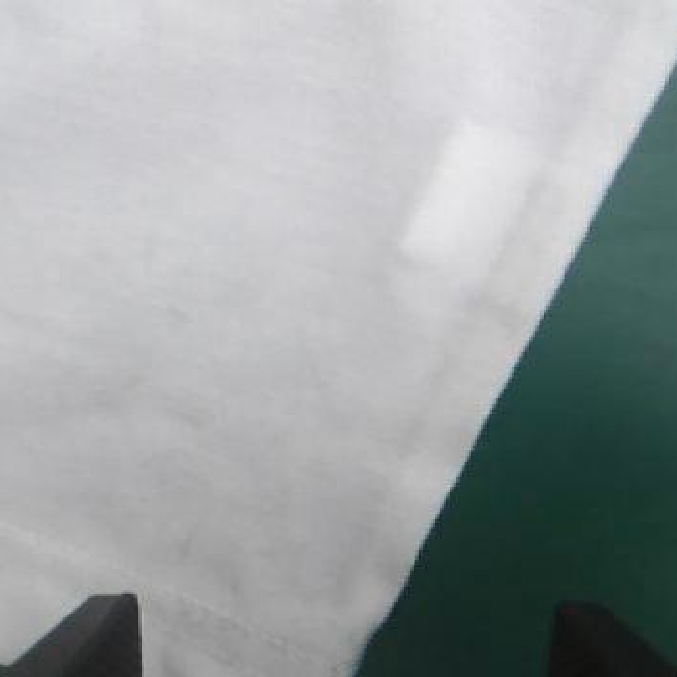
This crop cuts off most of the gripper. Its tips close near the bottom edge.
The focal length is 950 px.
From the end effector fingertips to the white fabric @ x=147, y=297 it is 6 cm.
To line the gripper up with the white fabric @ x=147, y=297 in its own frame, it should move 3 cm left and 4 cm up.
